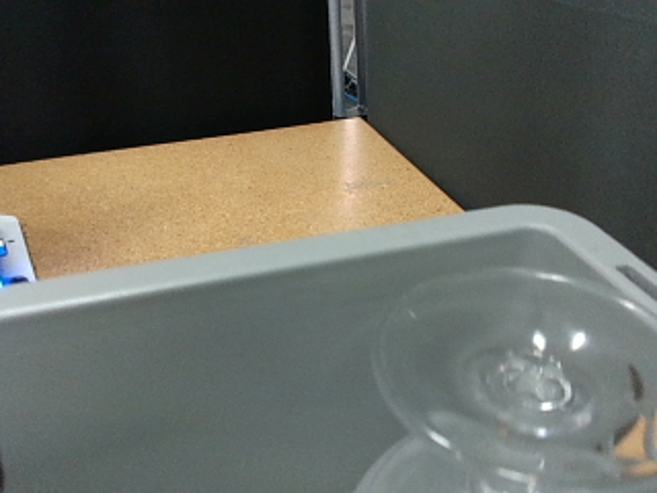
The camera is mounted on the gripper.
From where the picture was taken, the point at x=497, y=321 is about 14.3 centimetres away.
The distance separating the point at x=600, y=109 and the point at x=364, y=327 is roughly 26.3 centimetres.
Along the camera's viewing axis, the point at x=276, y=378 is 21.5 centimetres out.
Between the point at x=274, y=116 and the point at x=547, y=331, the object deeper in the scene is the point at x=274, y=116.
